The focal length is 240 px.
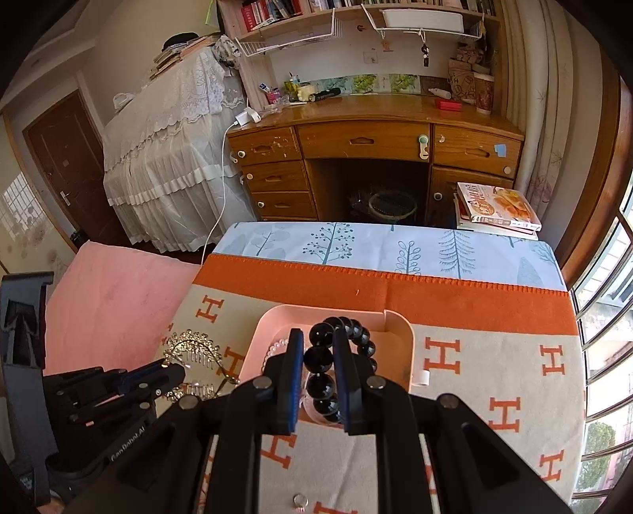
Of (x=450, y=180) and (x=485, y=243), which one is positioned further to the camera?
(x=450, y=180)

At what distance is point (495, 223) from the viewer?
49.6 cm

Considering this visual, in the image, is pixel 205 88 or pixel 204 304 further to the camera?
pixel 205 88

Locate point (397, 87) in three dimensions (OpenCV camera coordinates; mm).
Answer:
(412, -947, 925)

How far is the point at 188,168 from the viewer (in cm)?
98.3

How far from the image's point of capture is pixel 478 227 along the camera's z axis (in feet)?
1.70

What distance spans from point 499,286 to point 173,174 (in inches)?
54.88

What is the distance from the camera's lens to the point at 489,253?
32.0 cm

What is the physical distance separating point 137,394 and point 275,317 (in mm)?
197

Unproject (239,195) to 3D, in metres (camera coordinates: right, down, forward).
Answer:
(-0.411, -0.407, 1.190)

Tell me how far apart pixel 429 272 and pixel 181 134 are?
1211mm

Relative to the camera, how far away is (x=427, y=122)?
61.2cm

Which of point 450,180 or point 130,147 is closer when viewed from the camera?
point 450,180

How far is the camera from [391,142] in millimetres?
724

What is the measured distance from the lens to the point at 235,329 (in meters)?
0.33

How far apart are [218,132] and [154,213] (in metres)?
0.76

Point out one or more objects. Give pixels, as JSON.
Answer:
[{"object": "black bead bracelet", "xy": [319, 359]}]

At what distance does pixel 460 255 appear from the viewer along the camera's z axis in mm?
333
